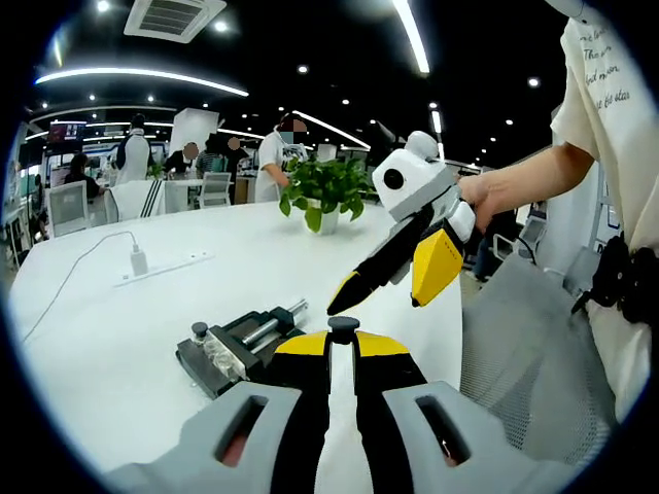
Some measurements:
Q: At what distance from the camera does the spot at pixel (226, 167) appear?
[1] 327 cm
[2] 153 cm
[3] 699 cm
A: 1
Q: At what distance from the camera does the spot at pixel (406, 301) appear?
[1] 42 cm
[2] 73 cm
[3] 14 cm
[4] 24 cm
A: 1
Q: At what distance from the camera does the spot at pixel (193, 103) appear?
[1] 176 cm
[2] 352 cm
[3] 249 cm
A: 2
Q: At what distance from the camera does the spot at pixel (185, 113) appear?
[1] 357 cm
[2] 588 cm
A: 1
Q: At what distance from the camera does the spot at pixel (207, 104) appear?
[1] 128 cm
[2] 219 cm
[3] 374 cm
[4] 637 cm
A: 3
Q: At what distance from the camera does the spot at pixel (245, 314) appear?
[1] 9 cm
[2] 5 cm
[3] 30 cm
[4] 16 cm
A: 3
